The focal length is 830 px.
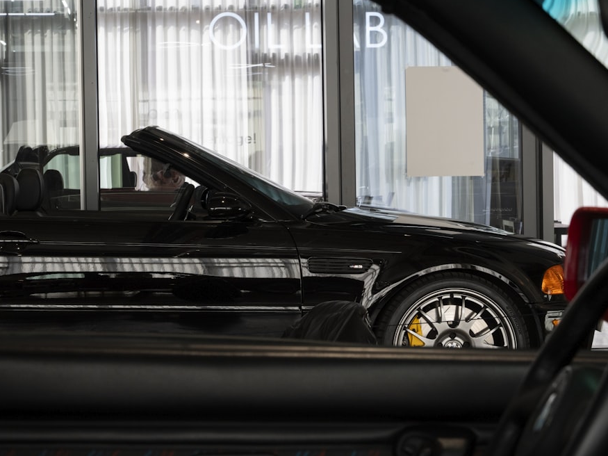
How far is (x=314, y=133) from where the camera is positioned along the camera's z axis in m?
8.99

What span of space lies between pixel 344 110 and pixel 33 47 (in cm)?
328

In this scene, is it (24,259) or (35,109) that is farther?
(35,109)

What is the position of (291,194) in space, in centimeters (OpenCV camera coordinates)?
(-8, -20, 502)

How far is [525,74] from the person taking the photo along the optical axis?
1114mm

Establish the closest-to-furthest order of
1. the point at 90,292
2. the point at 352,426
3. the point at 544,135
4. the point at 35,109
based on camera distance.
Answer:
1. the point at 544,135
2. the point at 352,426
3. the point at 90,292
4. the point at 35,109

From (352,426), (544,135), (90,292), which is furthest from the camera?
(90,292)

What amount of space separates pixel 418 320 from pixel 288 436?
319 centimetres

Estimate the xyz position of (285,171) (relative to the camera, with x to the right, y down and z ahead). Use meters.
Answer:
(-0.20, -0.61, 8.97)

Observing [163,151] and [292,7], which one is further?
[292,7]

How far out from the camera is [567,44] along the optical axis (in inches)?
43.9

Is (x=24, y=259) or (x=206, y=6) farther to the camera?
(x=206, y=6)

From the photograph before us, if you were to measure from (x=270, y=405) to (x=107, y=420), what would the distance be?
0.29 metres

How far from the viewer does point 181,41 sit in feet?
29.2

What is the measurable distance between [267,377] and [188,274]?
2977 millimetres

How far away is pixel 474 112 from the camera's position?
29.5ft

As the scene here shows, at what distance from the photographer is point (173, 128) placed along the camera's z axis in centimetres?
891

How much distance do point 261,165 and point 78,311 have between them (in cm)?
473

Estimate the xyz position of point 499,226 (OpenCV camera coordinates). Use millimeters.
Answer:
(2183, -12, 9168)

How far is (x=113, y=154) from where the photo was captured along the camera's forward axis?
870 centimetres

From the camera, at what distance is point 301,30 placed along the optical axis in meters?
8.89

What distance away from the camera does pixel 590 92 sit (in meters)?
1.10

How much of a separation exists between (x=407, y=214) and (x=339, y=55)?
377 centimetres
